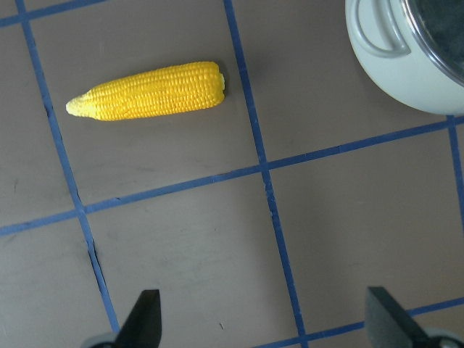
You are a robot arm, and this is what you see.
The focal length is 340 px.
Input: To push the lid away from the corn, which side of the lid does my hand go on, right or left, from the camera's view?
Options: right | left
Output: left
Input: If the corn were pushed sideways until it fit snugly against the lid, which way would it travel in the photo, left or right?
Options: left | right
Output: right
